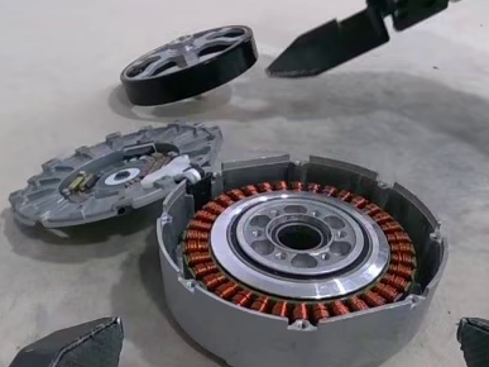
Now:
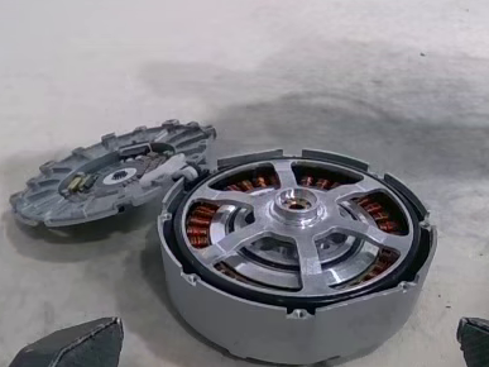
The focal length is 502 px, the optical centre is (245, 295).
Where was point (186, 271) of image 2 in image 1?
[184, 276]
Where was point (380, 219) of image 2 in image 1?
[389, 229]
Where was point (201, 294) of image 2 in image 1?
[199, 301]
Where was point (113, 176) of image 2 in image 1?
[115, 176]
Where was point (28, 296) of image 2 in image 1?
[21, 298]
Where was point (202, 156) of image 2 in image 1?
[206, 158]
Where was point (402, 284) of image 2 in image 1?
[410, 297]
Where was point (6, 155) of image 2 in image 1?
[8, 152]
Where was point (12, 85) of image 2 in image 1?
[18, 83]
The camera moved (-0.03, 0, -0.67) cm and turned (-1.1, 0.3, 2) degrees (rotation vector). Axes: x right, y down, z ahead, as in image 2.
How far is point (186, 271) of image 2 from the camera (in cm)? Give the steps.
In image 1: (184, 276)
Lens distortion: small
Corrected for the turn = (184, 276) rotated by (1.1, -0.3, -2) degrees = (180, 269)
Disparity in x = 180 − 186 = -6 px, too small to triangulate
Depth by eye ≈ 14.9 cm
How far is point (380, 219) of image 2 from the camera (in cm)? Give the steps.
In image 1: (389, 229)
Lens distortion: small
Corrected for the turn = (389, 229) rotated by (1.1, -0.3, -2) degrees = (384, 214)
Disparity in y = 214 − 219 = -5 px, too small to triangulate
Depth by eye ≈ 16.4 cm
